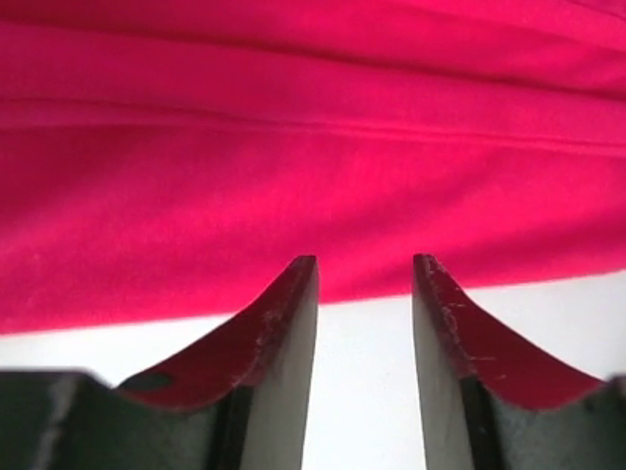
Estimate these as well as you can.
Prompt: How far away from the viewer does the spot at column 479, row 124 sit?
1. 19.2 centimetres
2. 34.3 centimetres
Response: 1

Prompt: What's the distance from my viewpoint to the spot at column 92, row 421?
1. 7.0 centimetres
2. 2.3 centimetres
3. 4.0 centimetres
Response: 3

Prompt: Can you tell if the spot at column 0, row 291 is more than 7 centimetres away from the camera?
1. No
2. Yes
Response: 2

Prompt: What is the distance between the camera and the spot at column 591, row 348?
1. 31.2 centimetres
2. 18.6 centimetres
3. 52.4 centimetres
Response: 1

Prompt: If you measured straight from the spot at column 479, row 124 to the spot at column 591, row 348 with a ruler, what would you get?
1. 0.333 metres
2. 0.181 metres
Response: 2

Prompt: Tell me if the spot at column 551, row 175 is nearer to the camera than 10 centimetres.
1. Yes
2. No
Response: 2

